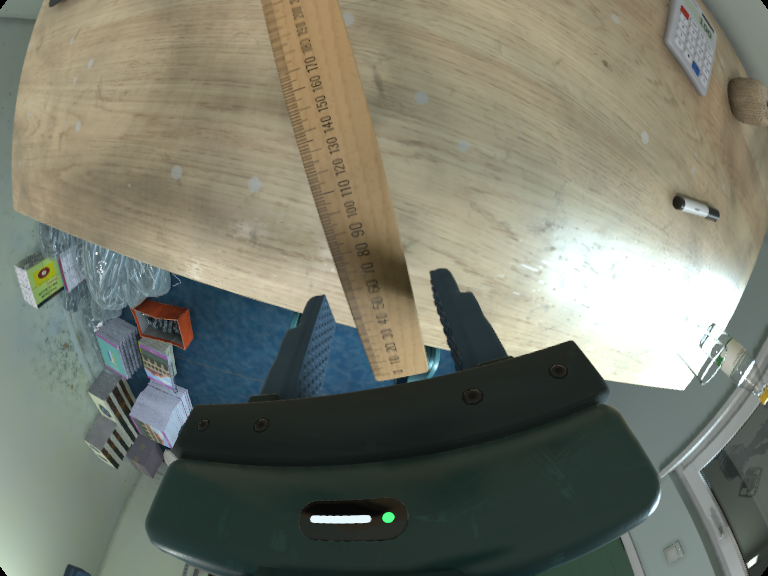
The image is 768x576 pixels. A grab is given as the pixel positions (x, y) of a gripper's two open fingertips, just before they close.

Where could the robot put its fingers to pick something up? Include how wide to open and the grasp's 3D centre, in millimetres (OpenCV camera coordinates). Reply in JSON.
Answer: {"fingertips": [[693, 221], [698, 194]], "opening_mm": 38, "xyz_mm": [414, -106, 203]}

